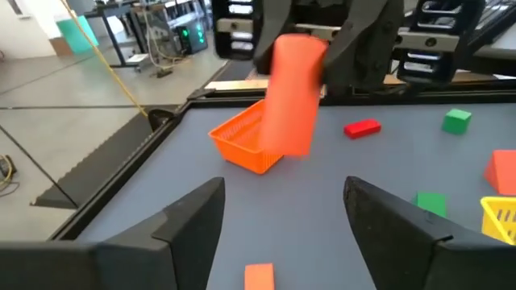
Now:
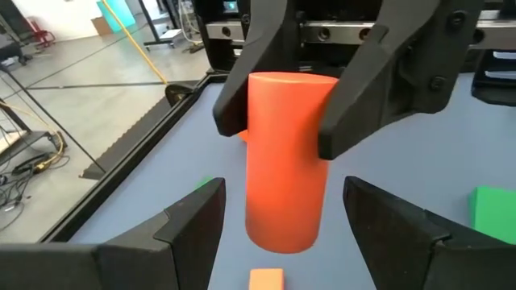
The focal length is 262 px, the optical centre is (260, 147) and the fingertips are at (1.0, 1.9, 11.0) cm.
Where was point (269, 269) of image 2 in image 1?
[261, 264]
